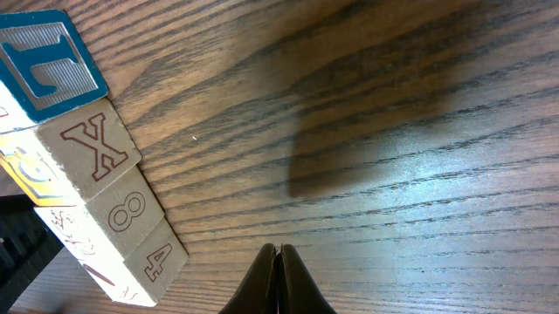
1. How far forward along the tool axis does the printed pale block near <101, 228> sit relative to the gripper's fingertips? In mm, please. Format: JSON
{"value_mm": 12}
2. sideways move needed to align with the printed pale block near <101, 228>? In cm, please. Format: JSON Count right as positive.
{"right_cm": -6.6}
